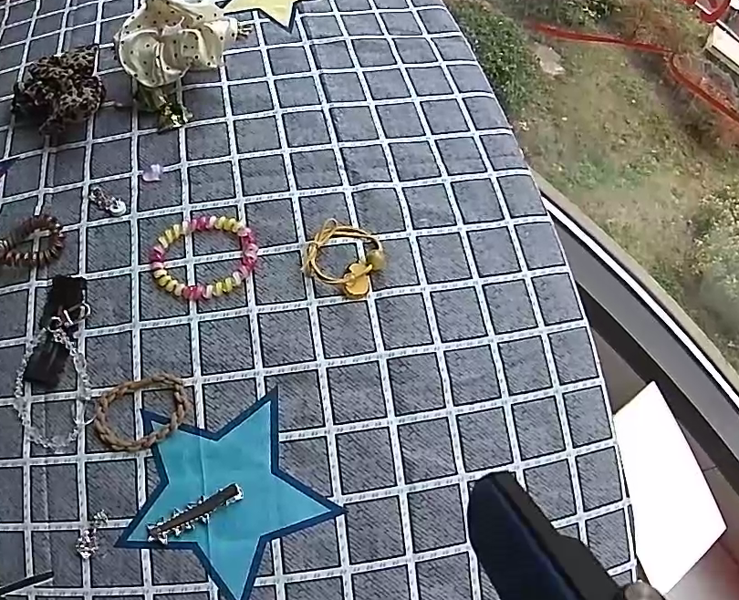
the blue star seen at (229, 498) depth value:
0.31 metres
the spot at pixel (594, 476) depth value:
0.35 metres
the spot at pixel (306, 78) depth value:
0.46 metres
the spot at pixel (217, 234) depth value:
0.39 metres
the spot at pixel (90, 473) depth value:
0.31 metres
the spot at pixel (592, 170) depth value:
0.88 metres
